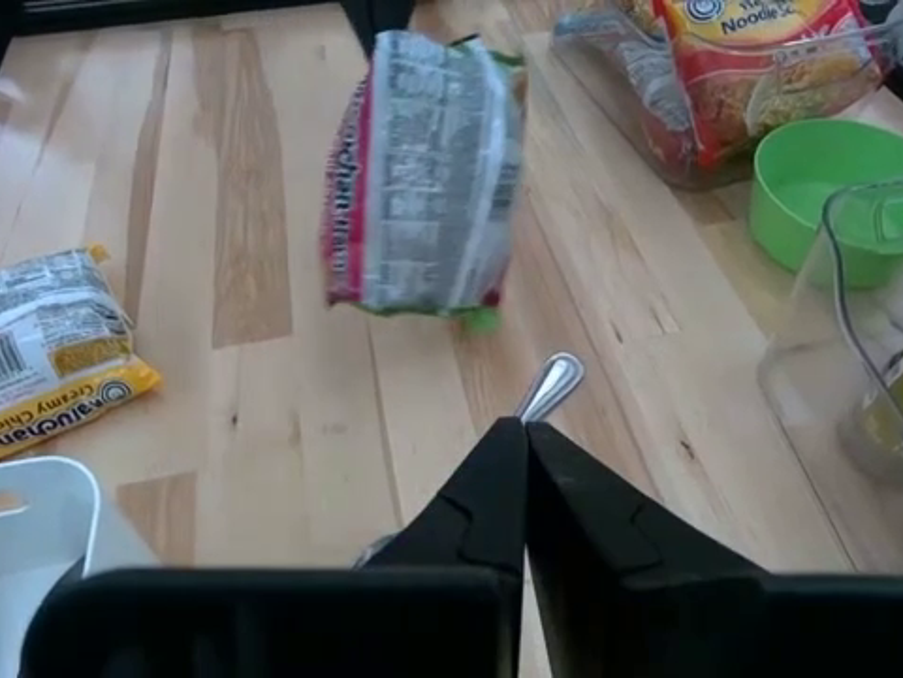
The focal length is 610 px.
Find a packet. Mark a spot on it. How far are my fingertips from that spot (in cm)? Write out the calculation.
Where the fingertips would meet: pixel (530, 449), depth: about 10.9 cm
Packet: pixel (424, 166), depth: about 26.3 cm
Ahead = object depth - fingertip depth = 26.3 - 10.9 = 15.4 cm
Right of the fingertips: about -3.1 cm
Down from the fingertips: about -9.5 cm
Distance = sqrt(ahead^2 + right^2 + down^2) = sqrt(15.4^2 + (-3.1)^2 + (-9.5)^2) = 18.4 cm
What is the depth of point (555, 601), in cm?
8.0
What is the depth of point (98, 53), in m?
0.544
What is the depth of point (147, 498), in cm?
29.3
